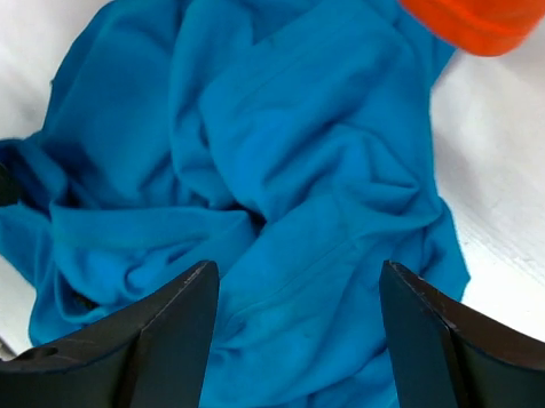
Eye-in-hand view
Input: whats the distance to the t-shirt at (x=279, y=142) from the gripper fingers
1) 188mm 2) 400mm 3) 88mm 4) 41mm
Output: 3)
